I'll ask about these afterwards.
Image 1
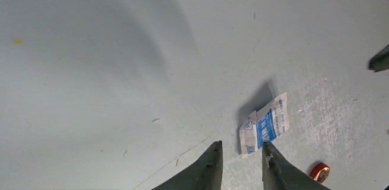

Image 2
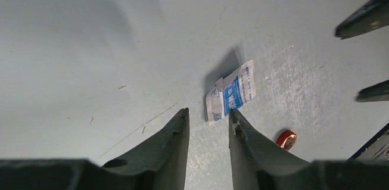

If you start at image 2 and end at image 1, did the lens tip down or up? Up
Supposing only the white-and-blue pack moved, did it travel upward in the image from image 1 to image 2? Yes
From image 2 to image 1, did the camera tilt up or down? Up
